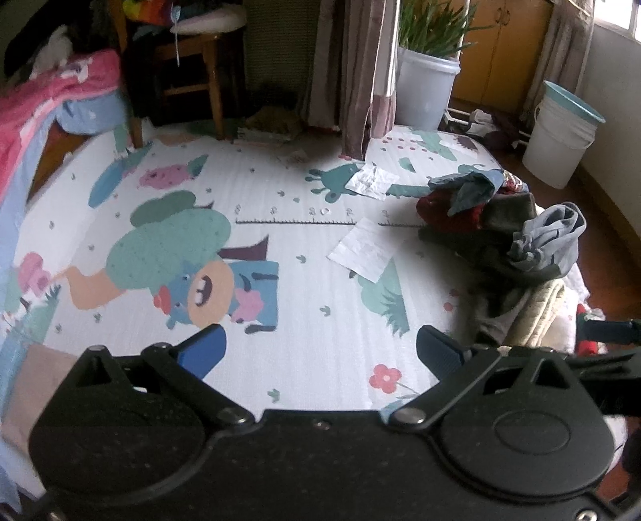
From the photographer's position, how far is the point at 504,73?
1.246 meters

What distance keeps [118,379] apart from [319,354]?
1.632 feet

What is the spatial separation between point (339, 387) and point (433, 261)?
1.295 ft

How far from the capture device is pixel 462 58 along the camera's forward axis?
1217mm

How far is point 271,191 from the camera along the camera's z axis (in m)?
0.847

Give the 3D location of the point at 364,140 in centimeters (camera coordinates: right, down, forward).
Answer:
(11.2, -33.0, 77.3)

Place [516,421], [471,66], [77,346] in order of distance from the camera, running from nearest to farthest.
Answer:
[516,421]
[77,346]
[471,66]

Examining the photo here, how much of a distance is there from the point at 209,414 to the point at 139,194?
977 mm

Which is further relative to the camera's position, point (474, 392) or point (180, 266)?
point (180, 266)

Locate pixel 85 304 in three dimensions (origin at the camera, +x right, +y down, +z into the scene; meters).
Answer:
(-0.573, 0.106, 0.547)

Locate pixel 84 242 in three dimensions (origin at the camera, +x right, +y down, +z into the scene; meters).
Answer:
(-0.701, -0.053, 0.670)

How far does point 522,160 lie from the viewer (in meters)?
1.236

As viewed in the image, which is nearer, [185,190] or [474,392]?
[474,392]

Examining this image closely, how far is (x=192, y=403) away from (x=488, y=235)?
69.0cm

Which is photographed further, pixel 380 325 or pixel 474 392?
pixel 380 325

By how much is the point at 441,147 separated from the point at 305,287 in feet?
3.026

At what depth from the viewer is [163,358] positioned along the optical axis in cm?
8.2

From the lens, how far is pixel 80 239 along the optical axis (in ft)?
2.212

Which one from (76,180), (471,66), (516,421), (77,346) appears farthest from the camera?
(471,66)

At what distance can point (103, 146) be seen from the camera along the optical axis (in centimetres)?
81.8

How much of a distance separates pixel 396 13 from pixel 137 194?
97.6cm

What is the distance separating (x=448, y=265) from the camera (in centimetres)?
70.5

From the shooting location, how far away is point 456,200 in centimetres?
63.5
